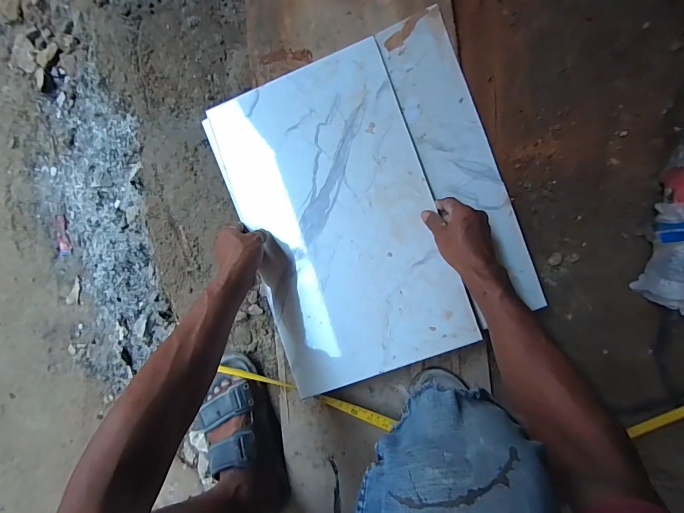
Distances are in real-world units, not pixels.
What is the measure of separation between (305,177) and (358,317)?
0.774 ft

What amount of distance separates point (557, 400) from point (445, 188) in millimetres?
323

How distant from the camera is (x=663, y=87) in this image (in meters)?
0.52

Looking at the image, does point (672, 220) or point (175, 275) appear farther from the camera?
point (175, 275)

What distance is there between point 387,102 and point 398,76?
0.05 m

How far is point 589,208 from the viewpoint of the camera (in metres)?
0.54

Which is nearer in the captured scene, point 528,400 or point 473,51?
point 528,400

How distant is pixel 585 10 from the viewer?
0.54 meters

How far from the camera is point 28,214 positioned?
793mm

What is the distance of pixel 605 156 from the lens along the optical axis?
53.9 cm

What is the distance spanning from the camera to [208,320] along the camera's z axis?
375mm

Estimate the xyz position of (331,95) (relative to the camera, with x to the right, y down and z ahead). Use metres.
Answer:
(-0.016, -0.257, 0.551)

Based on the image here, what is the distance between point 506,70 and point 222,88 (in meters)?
0.48

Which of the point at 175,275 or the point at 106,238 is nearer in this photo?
the point at 175,275

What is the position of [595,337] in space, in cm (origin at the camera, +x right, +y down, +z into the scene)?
(39.6, 12.7, 53.9)

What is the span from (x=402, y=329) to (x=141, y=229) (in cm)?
52.2

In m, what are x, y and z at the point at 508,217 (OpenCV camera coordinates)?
(0.252, -0.060, 0.521)

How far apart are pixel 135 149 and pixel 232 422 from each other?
53.5cm

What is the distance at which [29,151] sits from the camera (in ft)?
2.57

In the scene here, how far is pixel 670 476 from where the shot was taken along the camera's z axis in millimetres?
551

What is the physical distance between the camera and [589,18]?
1.766 feet

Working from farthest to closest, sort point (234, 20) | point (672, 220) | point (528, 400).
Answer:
1. point (234, 20)
2. point (672, 220)
3. point (528, 400)

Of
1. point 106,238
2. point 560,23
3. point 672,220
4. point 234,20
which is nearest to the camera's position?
point 672,220
